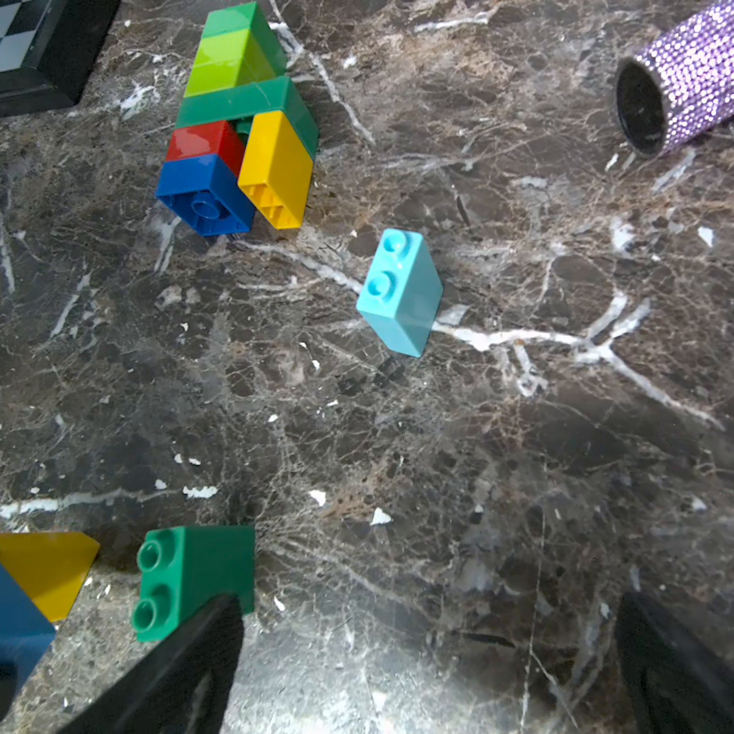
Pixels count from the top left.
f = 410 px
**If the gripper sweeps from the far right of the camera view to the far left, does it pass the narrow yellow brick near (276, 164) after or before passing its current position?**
after

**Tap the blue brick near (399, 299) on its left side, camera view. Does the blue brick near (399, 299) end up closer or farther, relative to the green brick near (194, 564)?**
farther

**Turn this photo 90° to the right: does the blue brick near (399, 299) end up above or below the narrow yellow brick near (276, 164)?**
below

